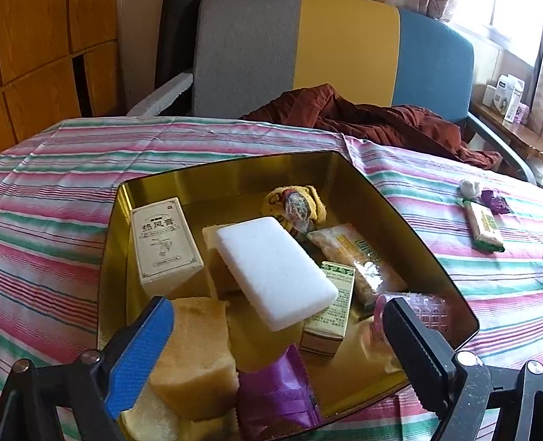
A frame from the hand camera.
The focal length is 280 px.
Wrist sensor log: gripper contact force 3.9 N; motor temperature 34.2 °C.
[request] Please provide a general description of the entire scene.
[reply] An open container holding an assortment of small boxes, wrapped items and blocks rests on a table with a striped cloth. A seat with a multicoloured backrest and a piece of crumpled brown fabric are visible behind it. Dark gripper parts appear at the lower edges of the view.
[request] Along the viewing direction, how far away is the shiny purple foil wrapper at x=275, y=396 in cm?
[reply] The camera sees the shiny purple foil wrapper at x=275, y=396 at a depth of 13.7 cm.
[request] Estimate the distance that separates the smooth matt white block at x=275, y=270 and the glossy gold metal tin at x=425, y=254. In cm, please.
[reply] From the smooth matt white block at x=275, y=270 to the glossy gold metal tin at x=425, y=254 it is 14.1 cm.
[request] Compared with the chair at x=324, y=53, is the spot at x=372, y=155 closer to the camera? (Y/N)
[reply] Y
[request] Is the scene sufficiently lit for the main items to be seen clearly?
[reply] Yes, the scene is well lit and the main items are clearly visible.
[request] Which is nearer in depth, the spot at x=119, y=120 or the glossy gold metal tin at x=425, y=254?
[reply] Measured from the camera, the closer of the spot at x=119, y=120 and the glossy gold metal tin at x=425, y=254 is the glossy gold metal tin at x=425, y=254.
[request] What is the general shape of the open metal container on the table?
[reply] The container is roughly rectangular with rounded corners.
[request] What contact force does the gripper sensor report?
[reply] 3.9 N
